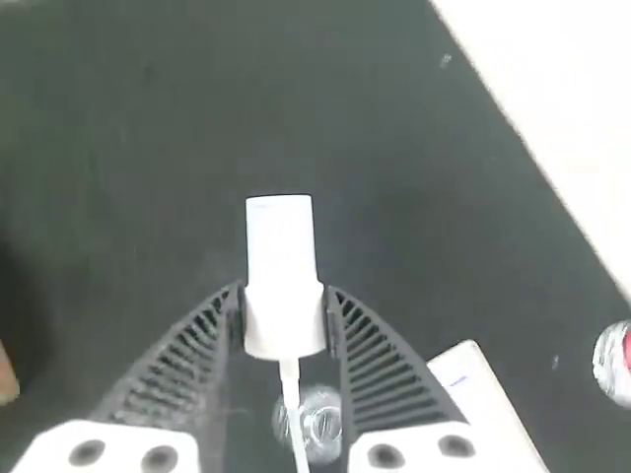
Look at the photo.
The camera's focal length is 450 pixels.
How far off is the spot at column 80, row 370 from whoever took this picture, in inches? Somewhere near 12.8 inches.
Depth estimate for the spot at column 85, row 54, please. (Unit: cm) 41.6 centimeters.
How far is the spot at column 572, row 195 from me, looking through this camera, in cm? I'd estimate 43.5 centimeters.
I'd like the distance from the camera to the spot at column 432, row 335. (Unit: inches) 14.6 inches, roughly.
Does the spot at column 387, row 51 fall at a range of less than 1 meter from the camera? Yes.
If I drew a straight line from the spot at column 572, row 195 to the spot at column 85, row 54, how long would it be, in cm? That's roughly 48.0 centimeters.
